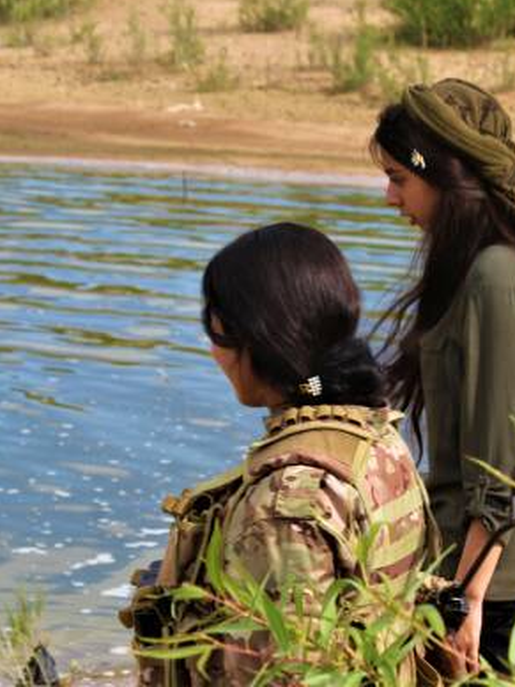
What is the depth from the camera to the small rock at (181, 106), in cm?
1875.8
